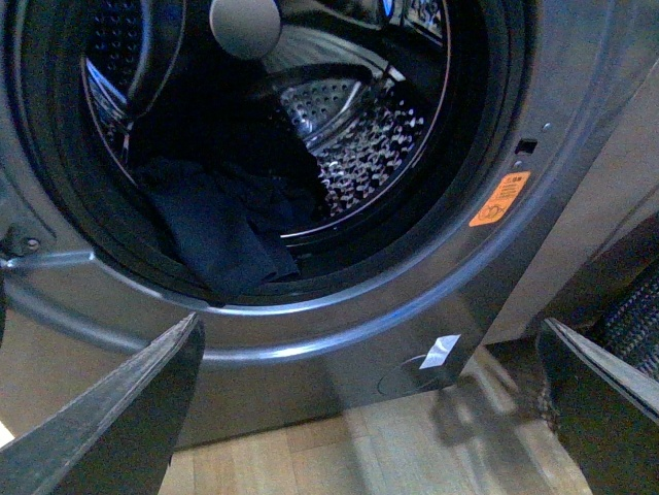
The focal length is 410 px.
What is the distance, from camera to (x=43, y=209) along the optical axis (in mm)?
290

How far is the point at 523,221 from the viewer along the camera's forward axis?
42.6 cm

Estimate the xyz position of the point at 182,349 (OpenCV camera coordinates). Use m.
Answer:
(-0.030, 0.020, 0.085)

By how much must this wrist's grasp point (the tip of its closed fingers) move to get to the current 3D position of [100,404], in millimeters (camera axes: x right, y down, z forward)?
(-47, 4, -34)

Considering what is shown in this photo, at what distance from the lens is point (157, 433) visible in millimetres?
79

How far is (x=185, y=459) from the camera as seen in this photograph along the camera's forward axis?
584 mm

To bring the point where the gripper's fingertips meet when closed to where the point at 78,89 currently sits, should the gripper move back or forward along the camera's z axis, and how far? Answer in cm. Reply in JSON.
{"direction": "forward", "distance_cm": 15.1}

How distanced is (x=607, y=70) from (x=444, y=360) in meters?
0.432

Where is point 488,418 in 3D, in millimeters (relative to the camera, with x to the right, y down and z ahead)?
(269, 277, 687)

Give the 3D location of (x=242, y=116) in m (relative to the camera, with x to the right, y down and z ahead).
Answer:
(-0.155, -0.246, 0.734)

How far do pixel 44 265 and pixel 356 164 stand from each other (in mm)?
539

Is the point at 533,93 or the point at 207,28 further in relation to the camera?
the point at 207,28

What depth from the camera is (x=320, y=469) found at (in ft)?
1.952

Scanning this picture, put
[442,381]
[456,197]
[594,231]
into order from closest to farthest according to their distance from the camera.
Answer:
[456,197]
[594,231]
[442,381]

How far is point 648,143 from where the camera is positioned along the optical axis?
0.424 meters

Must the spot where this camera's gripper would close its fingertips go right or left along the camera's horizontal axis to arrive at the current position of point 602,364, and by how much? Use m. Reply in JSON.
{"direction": "right", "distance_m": 0.046}

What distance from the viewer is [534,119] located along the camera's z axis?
34.8cm

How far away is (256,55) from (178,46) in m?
0.128

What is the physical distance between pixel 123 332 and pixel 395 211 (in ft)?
1.006

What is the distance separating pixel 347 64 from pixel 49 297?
24.91 inches

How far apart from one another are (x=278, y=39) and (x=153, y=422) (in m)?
0.714

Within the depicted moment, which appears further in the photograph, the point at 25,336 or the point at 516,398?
the point at 516,398

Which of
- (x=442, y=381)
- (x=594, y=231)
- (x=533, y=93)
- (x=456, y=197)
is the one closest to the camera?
(x=533, y=93)

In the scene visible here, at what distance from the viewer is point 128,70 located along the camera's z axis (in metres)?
0.604

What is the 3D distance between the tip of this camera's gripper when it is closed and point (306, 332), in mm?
384

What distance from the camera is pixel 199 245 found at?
1.222 feet
